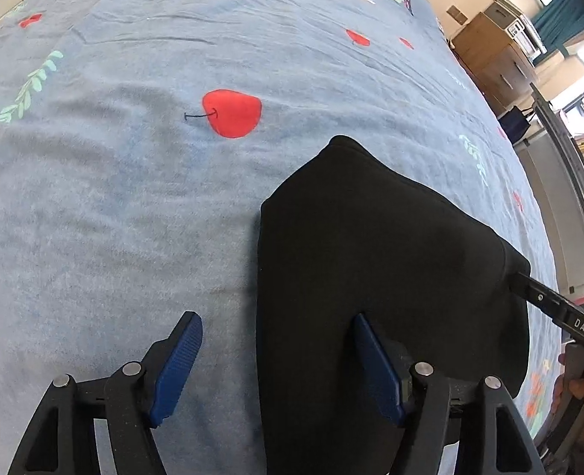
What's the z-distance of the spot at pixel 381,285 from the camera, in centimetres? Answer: 13.2cm
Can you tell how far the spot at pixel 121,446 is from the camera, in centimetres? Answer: 3.6cm
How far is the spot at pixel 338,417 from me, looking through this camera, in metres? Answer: 0.104m
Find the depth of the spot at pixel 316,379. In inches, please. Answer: 4.2in
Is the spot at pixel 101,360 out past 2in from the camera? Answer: yes
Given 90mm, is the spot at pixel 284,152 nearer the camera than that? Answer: no
